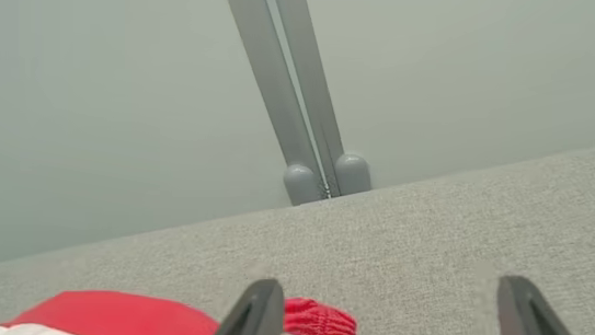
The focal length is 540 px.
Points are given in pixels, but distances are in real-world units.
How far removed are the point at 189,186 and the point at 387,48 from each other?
302 mm

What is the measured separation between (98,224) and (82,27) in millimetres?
261

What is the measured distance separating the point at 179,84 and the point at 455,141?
0.332m

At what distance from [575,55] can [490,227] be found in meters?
0.384

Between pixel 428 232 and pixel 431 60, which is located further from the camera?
pixel 431 60

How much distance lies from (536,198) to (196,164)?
1.519 ft

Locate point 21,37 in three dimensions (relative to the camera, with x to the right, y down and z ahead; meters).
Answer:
(-0.288, -0.134, 0.634)

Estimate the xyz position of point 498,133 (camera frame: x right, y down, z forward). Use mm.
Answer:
(247, -44, 653)

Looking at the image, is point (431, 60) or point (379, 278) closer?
point (379, 278)

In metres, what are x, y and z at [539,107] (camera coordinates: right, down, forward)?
(0.290, -0.073, 0.632)

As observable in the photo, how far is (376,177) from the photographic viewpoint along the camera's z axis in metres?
0.699

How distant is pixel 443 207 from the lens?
349 millimetres

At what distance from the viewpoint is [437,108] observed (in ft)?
2.111

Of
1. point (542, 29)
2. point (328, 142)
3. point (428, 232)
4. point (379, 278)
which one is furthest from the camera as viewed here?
point (328, 142)

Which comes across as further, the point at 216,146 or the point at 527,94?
the point at 216,146

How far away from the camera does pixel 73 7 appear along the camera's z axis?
61.3 centimetres

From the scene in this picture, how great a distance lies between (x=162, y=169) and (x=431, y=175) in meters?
0.338

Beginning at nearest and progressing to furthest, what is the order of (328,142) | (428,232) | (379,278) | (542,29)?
(379,278) < (428,232) < (542,29) < (328,142)

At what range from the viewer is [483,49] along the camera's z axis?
603 mm

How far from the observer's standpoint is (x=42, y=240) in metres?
0.773

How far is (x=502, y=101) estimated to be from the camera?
2.072 feet

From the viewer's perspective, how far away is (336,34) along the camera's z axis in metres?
0.611

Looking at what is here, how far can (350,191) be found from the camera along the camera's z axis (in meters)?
0.707
